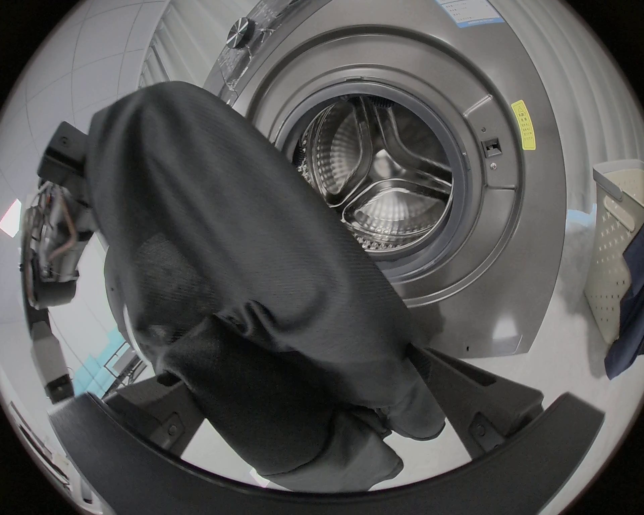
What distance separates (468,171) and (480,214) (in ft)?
0.197

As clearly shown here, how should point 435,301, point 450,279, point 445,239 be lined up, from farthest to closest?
point 435,301
point 450,279
point 445,239

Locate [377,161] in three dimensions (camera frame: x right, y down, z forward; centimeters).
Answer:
(16.0, -27.9, 45.3)

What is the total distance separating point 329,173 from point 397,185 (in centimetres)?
23.7

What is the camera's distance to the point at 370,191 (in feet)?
1.727

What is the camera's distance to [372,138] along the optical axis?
423 mm

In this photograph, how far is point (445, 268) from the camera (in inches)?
9.63

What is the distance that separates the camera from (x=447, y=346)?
330mm

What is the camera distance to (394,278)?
30.0 cm

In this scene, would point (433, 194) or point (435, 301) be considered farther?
point (433, 194)

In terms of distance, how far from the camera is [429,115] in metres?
0.142

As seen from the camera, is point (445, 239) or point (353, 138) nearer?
point (445, 239)

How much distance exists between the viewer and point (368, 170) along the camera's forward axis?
481 mm

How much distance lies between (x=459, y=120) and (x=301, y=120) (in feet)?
0.692

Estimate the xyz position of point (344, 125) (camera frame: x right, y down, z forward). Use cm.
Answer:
(6.8, -40.3, 45.3)

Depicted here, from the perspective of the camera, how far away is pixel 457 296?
250 mm

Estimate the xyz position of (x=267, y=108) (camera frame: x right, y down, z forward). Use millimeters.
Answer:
(-90, -244, 224)

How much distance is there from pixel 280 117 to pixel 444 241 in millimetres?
316

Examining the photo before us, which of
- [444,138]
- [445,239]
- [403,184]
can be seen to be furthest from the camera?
[403,184]

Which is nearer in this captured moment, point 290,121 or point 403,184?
point 290,121

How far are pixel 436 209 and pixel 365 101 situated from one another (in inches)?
14.65

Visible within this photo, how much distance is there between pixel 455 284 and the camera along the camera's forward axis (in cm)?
24.5

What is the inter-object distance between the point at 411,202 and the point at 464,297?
33.9 centimetres
